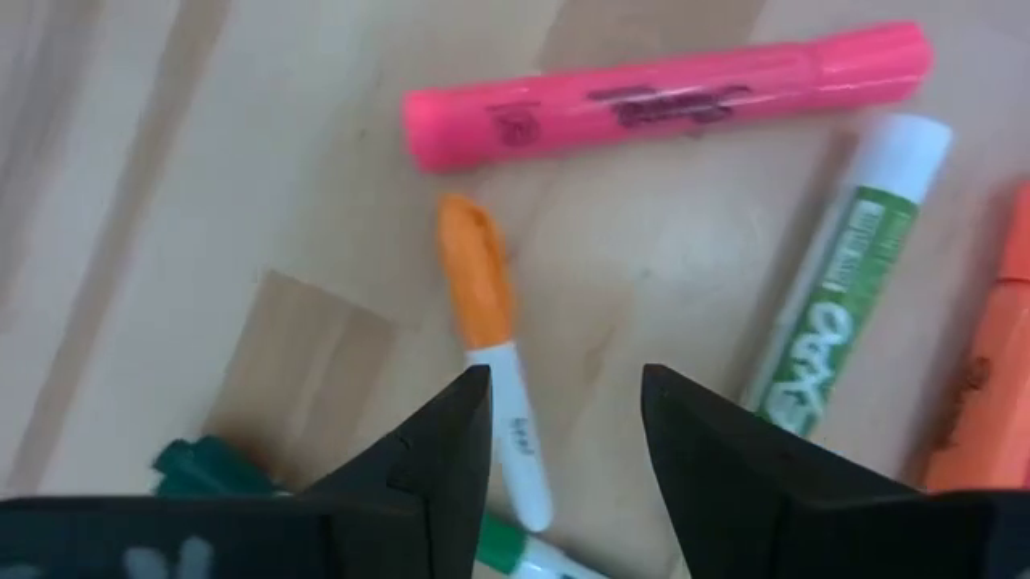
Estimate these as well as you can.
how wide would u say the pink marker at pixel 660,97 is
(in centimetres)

Approx. 1.6 cm

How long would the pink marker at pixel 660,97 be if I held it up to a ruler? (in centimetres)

Approx. 11.9 cm

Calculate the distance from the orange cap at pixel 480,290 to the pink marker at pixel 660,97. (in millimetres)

Approx. 60 mm

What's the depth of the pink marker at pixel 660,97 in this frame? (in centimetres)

Approx. 11.6 cm

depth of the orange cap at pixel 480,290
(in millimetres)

Approx. 125 mm

